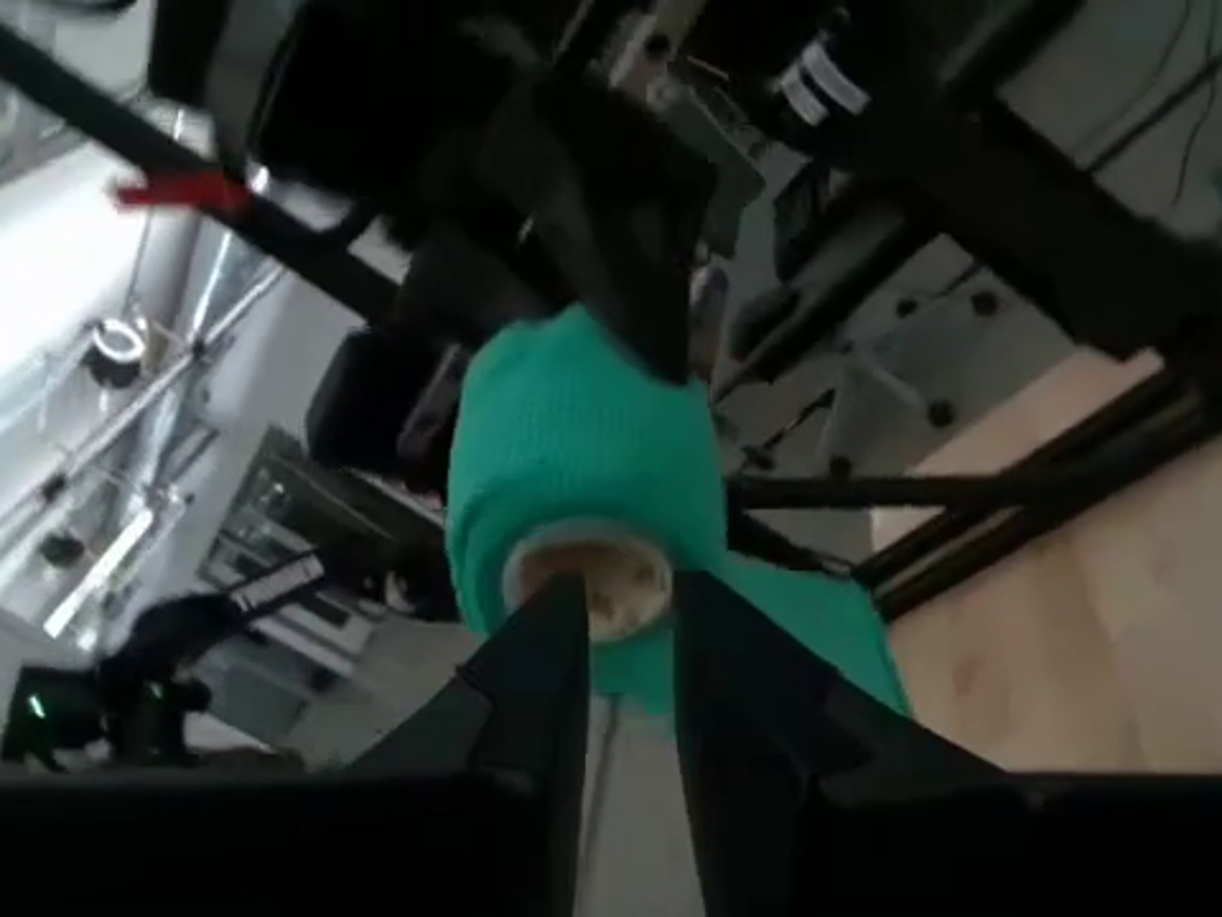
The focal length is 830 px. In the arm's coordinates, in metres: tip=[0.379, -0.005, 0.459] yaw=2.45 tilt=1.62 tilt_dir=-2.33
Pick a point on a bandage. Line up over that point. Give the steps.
Bandage: at (584, 485)
Going straight down, the gripper lands: right of the image
Error right in the image ~ 0.003 m
Error up in the image ~ 0.031 m
Image right, in the arm's axes = (cos(yaw), sin(yaw)) = (cos(2.45), sin(2.45)) = (-0.770, 0.638)
Image up, in the arm's axes = (-sin(yaw), cos(yaw)) = (-0.638, -0.770)
Move = error right * image right + error up * image up = 0.003 * (-0.770, 0.638) + 0.031 * (-0.638, -0.770) = (-0.022, -0.022) m
Target = tip + move = (0.379, -0.005) + (-0.022, -0.022) = (0.357, -0.027) m
Length of the move = sqrt((-0.022)**2 + (-0.022)**2) = 0.031 m
Lined up before moving (within 0.02 m)? 0.031 >= 0.02, so no
